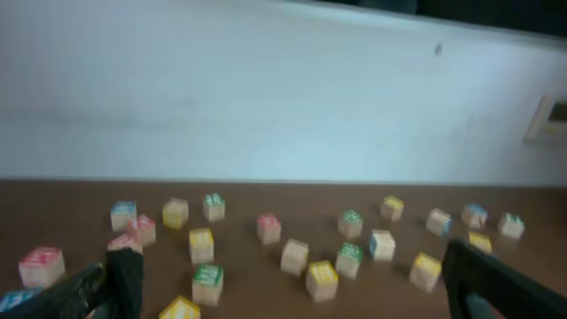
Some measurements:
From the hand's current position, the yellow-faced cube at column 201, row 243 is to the left.
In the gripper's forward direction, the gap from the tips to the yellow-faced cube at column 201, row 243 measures 24.8 centimeters.
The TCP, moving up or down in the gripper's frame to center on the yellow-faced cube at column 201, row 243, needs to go 21.8 centimeters down.
